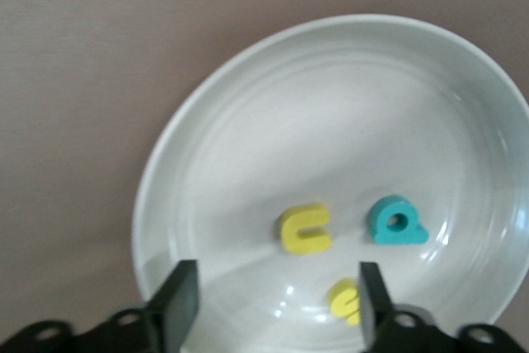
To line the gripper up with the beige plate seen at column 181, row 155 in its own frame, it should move 4.3 centimetres to the left and 5.0 centimetres up.
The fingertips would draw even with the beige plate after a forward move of 1.5 centimetres.
